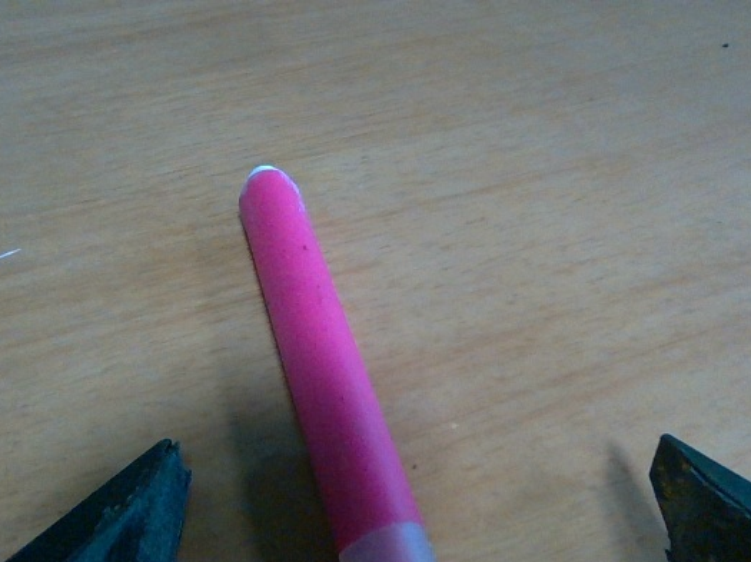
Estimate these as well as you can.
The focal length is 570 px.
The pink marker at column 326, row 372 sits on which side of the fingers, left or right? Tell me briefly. Left.
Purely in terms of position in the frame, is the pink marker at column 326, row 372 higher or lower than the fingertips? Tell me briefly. The pink marker at column 326, row 372 is higher in the frame.
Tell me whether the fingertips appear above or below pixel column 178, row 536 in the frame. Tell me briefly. In the frame, the fingertips are above pixel column 178, row 536.
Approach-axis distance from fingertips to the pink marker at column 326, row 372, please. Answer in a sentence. The pink marker at column 326, row 372 is 0.7 inches ahead.
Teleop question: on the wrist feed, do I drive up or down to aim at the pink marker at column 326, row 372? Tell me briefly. Up, in its own frame.
